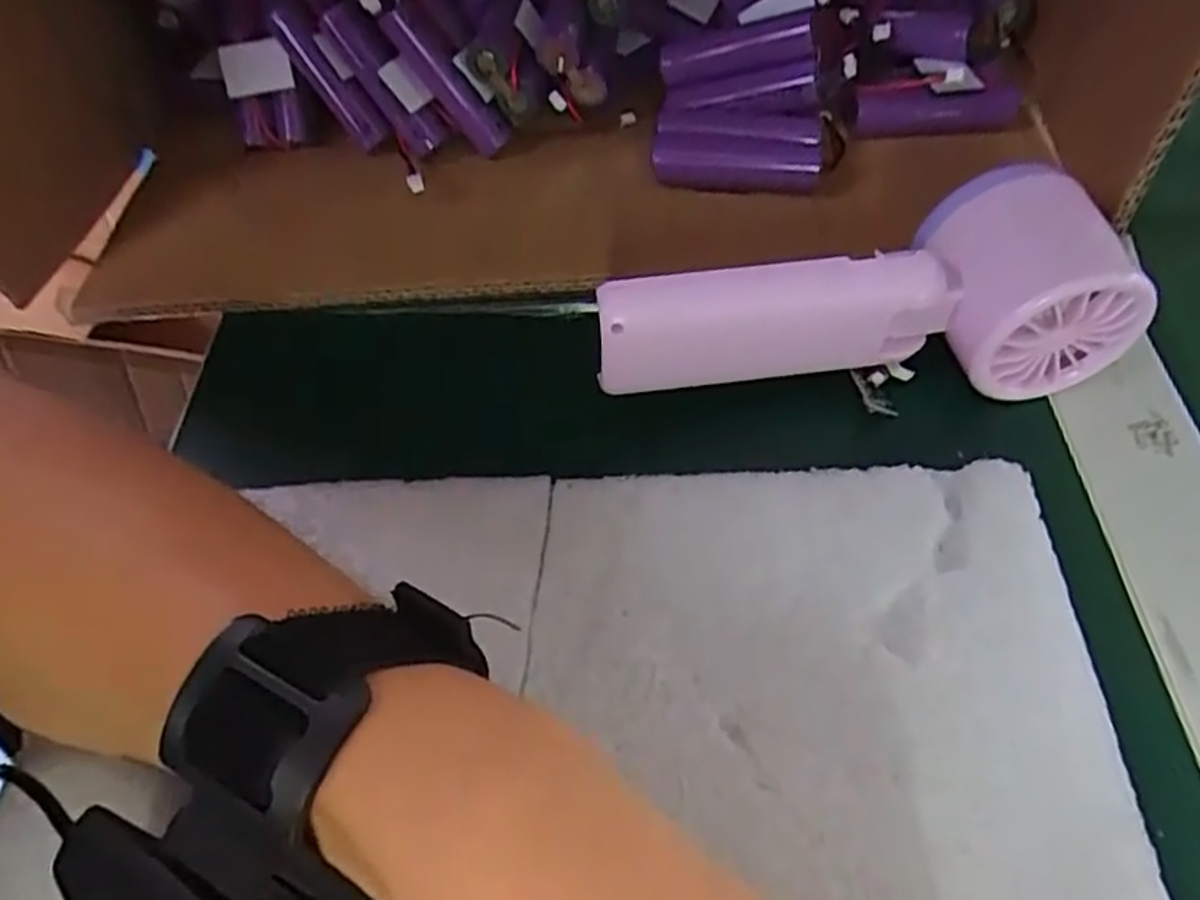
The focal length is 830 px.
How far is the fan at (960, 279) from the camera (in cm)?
26.1
